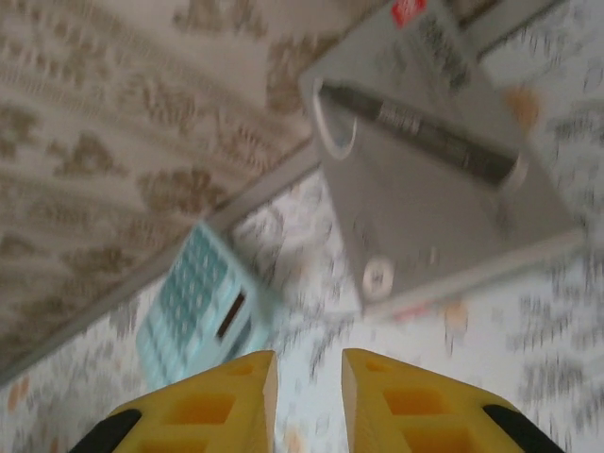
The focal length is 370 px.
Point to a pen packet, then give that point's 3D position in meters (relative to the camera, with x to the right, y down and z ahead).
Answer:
[425,189], at (0.051, -0.016, 0.155)

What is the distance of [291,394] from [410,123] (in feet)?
0.521

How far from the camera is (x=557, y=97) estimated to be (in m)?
0.156

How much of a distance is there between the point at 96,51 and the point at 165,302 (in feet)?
0.578

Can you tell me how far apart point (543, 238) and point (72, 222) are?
31.6 cm

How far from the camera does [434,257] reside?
0.474 feet

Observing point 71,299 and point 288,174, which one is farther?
point 71,299

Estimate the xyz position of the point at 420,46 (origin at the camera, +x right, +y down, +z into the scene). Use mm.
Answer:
(53, -82, 168)

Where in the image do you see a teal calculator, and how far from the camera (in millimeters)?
(198, 307), 246 millimeters

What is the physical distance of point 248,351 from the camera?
0.201m

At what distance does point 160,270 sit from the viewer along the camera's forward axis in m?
0.339

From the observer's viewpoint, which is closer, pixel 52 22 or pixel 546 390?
pixel 546 390

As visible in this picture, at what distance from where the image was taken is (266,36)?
0.618 ft

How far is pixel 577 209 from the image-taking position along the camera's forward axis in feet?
0.468

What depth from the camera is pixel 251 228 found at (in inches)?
10.31

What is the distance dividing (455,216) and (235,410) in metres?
0.113

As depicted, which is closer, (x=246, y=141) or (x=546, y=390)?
(x=546, y=390)

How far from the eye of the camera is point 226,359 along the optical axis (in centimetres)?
21.3

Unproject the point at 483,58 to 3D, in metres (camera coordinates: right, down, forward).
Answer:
(0.089, -0.083, 0.181)
